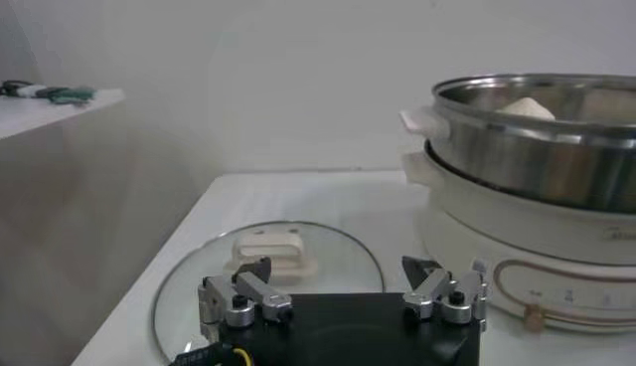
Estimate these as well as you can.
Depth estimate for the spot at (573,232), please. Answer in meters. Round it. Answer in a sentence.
The z-distance from the camera to the spot at (573,232) is 0.28 m.
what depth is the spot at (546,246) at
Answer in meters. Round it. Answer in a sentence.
In this image, the depth of the spot at (546,246) is roughly 0.30 m.
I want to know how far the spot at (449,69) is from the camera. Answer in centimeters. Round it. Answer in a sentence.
Relative to the camera, the spot at (449,69) sits at a depth of 64 cm.
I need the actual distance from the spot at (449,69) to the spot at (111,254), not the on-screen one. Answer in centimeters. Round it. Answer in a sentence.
The 3D distance between the spot at (449,69) and the spot at (111,254) comes to 92 cm.
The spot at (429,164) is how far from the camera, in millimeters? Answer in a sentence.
The spot at (429,164) sits 384 mm from the camera.
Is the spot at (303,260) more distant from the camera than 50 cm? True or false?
false
